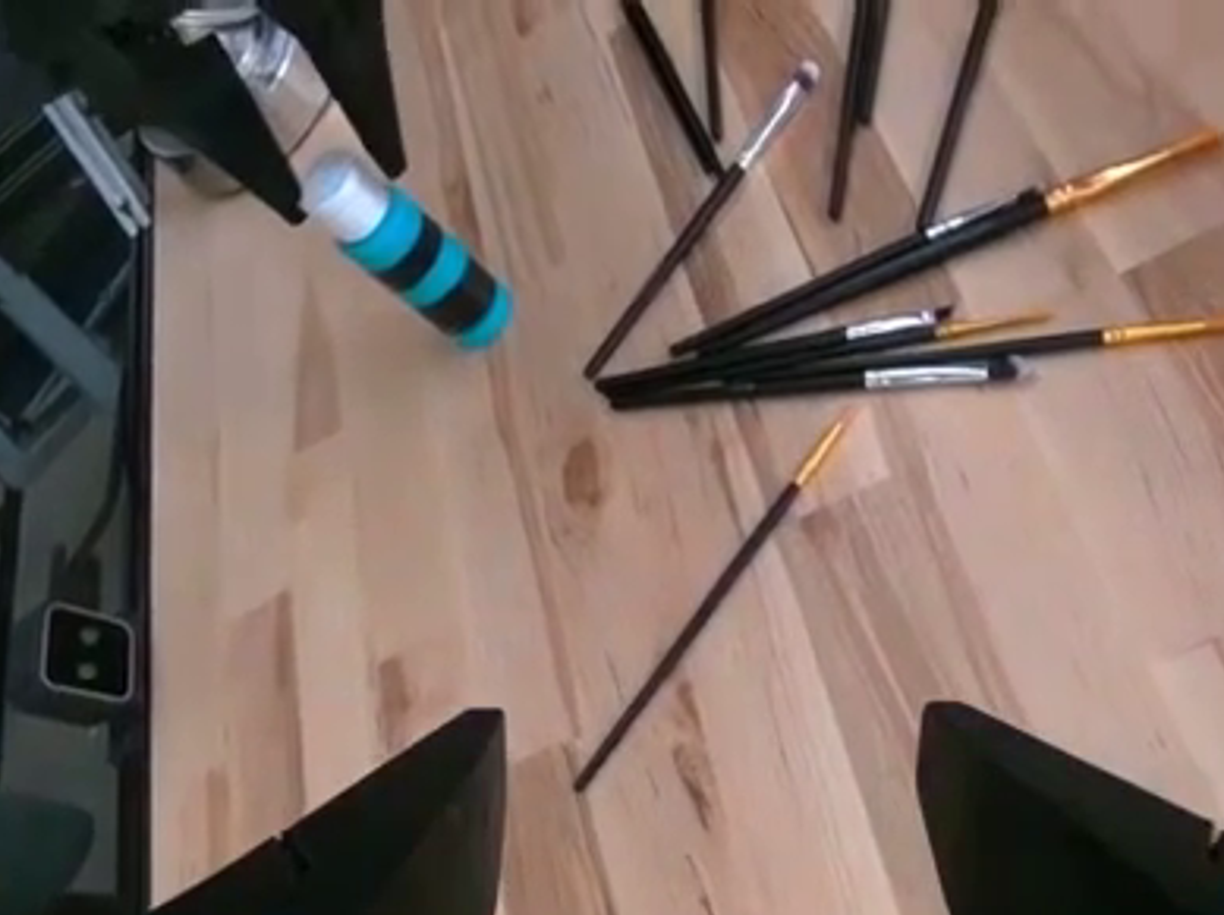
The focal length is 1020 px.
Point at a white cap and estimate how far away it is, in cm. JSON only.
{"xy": [344, 202], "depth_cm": 38.0}
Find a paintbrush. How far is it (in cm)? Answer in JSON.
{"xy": [835, 435], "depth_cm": 35.1}
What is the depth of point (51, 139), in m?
0.71
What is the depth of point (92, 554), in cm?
55.1
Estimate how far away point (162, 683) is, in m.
0.49
